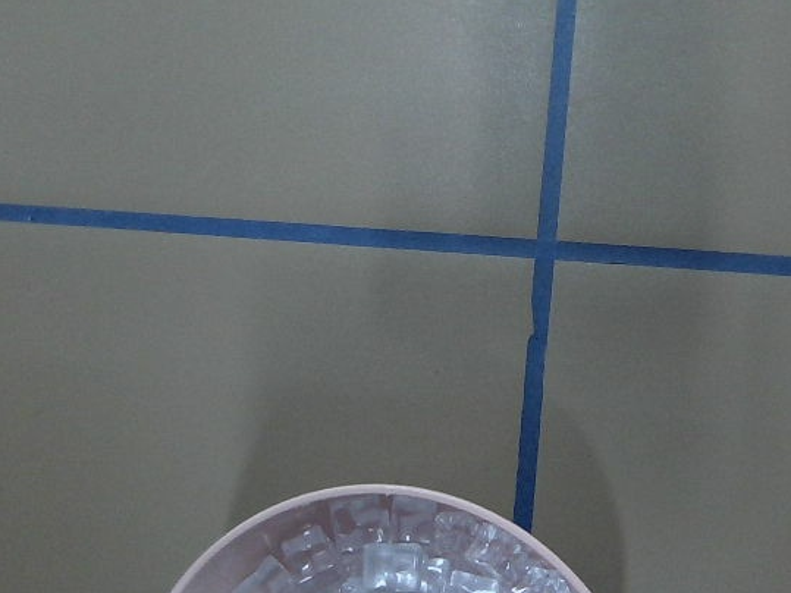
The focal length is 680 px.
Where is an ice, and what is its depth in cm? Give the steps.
Pixel: (392, 567)
Edge pixels: (364, 567), (423, 567)
Span in the image = 423 - 364 = 59 px
Real span ≈ 2.5 cm
Distance from the camera = focal length × real span / span in the image = 680 × 2.5 / 59 = 28.8 cm
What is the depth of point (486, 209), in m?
0.36
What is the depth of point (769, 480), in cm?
33.9
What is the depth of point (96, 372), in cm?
37.5
